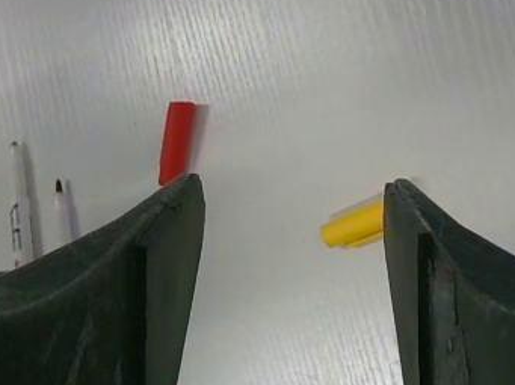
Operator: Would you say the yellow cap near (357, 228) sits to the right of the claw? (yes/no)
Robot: Yes.
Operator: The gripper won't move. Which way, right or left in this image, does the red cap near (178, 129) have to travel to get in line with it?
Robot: Right.
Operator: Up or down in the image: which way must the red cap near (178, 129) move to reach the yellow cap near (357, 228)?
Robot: Down.
